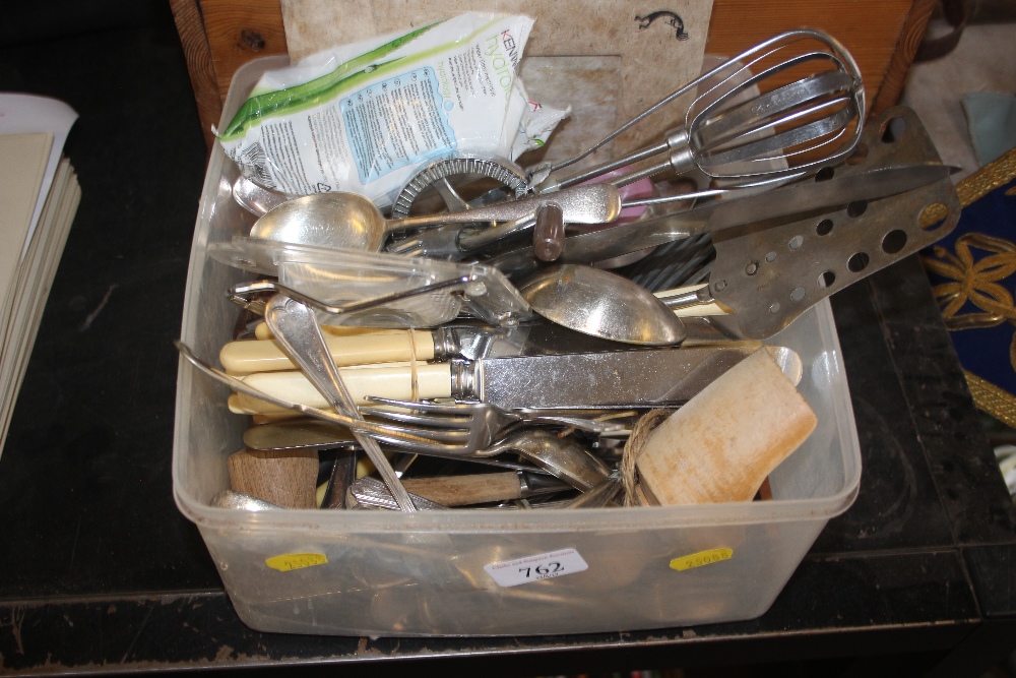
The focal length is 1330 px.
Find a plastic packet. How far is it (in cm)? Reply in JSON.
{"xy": [390, 110], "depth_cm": 60.3}
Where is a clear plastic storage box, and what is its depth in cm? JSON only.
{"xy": [462, 541], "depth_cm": 50.6}
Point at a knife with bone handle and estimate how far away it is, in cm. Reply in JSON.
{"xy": [537, 378], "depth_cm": 53.8}
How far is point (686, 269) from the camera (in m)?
0.603
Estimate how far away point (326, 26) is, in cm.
62.0
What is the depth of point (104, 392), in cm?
64.4
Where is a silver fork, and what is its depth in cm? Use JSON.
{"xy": [375, 429], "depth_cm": 52.8}
